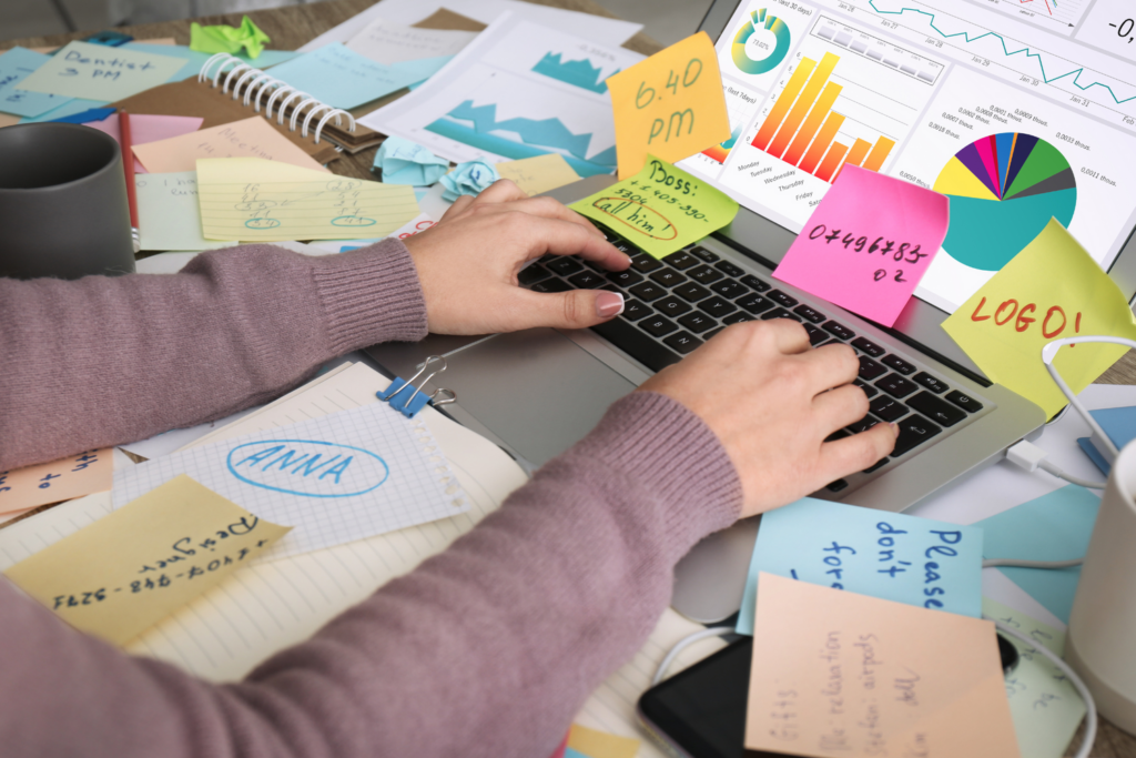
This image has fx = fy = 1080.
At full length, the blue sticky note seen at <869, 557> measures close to eight centimetres.
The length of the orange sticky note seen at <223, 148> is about eleven centimetres.
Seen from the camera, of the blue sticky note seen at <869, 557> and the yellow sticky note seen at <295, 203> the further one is the yellow sticky note.
